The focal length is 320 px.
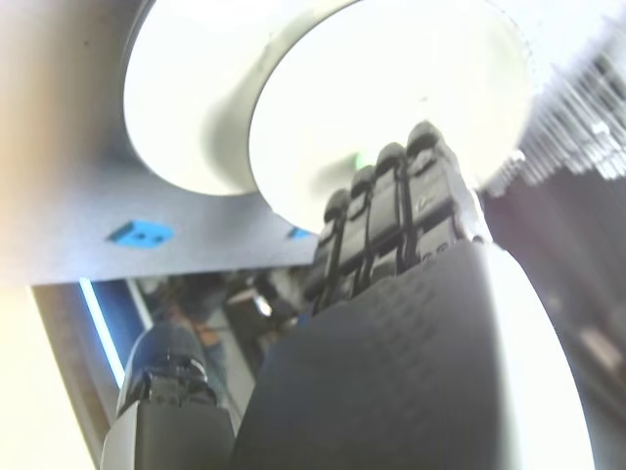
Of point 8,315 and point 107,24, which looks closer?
point 107,24

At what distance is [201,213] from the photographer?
0.297 meters

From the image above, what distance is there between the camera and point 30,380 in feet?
1.279

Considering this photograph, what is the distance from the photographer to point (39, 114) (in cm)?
13.8

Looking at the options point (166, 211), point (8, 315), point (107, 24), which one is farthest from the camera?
point (8, 315)

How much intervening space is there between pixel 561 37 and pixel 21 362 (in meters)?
0.722

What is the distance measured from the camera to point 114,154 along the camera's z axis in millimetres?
182

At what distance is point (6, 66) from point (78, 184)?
0.279 ft

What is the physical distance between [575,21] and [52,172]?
44.5 cm

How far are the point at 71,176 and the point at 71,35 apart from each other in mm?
90

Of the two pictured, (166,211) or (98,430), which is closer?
(166,211)

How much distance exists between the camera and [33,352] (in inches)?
15.95

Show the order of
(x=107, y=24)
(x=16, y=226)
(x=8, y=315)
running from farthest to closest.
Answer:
1. (x=8, y=315)
2. (x=16, y=226)
3. (x=107, y=24)

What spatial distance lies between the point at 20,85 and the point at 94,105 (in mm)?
28

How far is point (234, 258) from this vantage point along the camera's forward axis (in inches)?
18.06

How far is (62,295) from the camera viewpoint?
1.520ft

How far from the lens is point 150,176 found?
21.6 centimetres

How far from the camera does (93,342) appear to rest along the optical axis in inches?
18.23

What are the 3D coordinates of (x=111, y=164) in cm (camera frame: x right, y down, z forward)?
(-13.2, -5.0, 18.8)

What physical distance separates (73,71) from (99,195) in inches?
3.78

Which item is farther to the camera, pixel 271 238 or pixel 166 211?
pixel 271 238

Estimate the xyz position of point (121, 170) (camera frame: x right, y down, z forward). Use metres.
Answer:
(-0.131, -0.049, 0.197)

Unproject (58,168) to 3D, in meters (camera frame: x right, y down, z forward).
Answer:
(-0.148, -0.044, 0.170)
